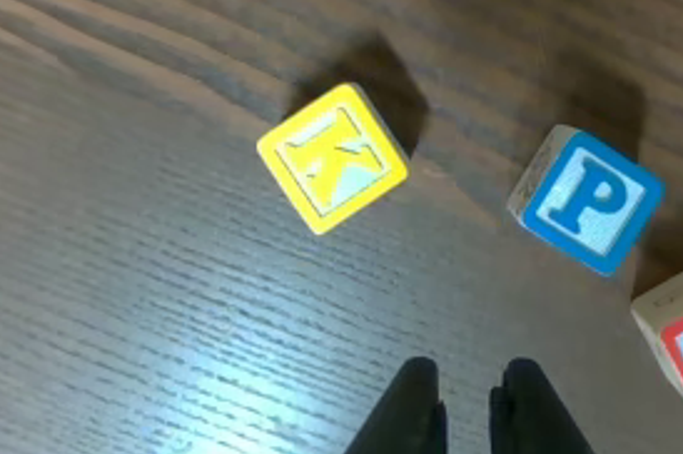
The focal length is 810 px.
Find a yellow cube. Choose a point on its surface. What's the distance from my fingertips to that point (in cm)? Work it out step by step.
Where the fingertips would meet: at (454, 405), depth ≈ 9.5 cm
Yellow cube: at (332, 153), depth ≈ 21.4 cm
Ahead = object depth - fingertip depth = 21.4 - 9.5 = 11.9 cm
Right of the fingertips ≈ -3.3 cm
Down from the fingertips ≈ -2.4 cm
Total distance = √(ahead² + right² + down²) = √(11.9² + (-3.3)² + (-2.4)²) = 12.6 cm
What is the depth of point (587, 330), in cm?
25.2
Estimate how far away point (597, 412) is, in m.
0.253
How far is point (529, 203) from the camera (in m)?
0.218
